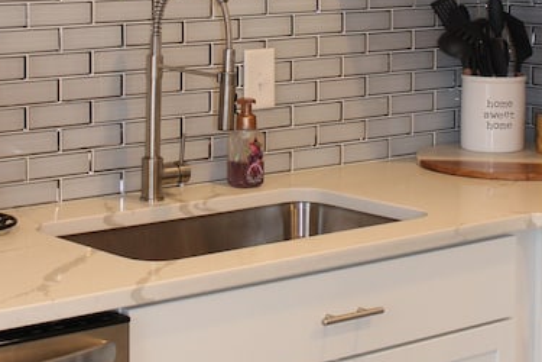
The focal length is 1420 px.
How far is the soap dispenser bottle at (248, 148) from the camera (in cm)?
304.1
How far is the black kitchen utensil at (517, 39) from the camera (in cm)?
350.6
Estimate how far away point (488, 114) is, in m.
3.393
